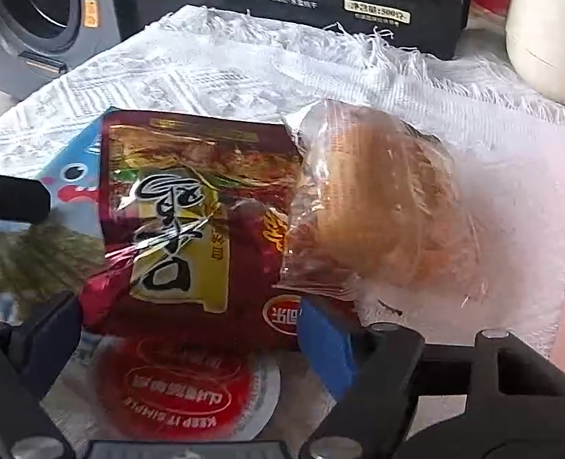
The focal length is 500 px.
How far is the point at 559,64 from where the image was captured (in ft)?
0.851

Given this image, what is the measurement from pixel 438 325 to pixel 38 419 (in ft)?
0.489

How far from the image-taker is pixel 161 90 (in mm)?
283

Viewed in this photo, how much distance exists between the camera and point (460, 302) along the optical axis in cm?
18.5

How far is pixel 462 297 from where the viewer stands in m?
0.186

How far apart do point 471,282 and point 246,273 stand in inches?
3.65

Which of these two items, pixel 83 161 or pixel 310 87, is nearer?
pixel 83 161

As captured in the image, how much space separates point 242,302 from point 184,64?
0.203 metres

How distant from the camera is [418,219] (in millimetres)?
172

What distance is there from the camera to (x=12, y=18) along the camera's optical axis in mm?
969

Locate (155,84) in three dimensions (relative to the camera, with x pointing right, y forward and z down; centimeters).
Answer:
(-7.5, 28.8, -8.8)

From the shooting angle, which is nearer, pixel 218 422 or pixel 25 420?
pixel 25 420

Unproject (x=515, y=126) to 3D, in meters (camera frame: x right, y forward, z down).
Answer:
(0.135, 0.261, -0.054)

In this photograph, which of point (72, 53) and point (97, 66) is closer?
point (97, 66)

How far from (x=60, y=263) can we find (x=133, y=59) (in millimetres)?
195

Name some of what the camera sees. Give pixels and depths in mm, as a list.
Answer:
- round red-lidded cup [192, 395]: 149 mm
- red pouch [188, 239]: 160 mm
- blue packet [46, 246]: 166 mm
- wrapped bun [371, 206]: 171 mm

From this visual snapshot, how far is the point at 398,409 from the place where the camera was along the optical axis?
71 mm

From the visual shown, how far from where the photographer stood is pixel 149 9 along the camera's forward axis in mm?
781
